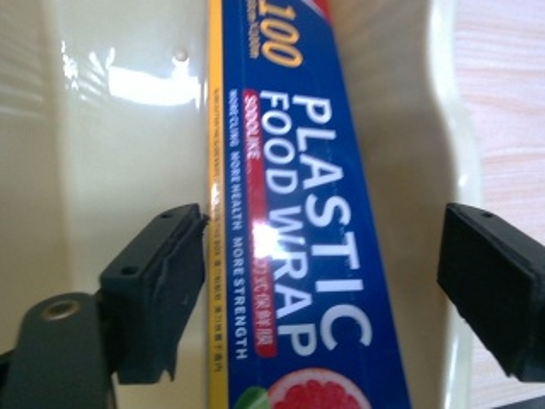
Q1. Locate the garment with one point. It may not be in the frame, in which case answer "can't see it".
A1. can't see it

Q2. How far off is the surface at (230, 302) from whoever took this picture?
A2. 10.0 centimeters.

Q3. Estimate the real-world distance between the surface at (113, 329) and the surface at (89, 287).
A3. 17.5 centimeters.

